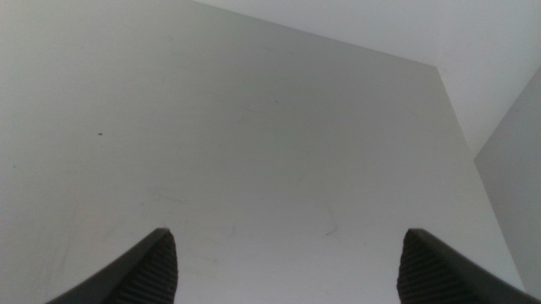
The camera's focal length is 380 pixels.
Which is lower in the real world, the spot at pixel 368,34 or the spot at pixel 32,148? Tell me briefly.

The spot at pixel 32,148 is lower.

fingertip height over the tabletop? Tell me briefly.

I'd estimate 15 cm.

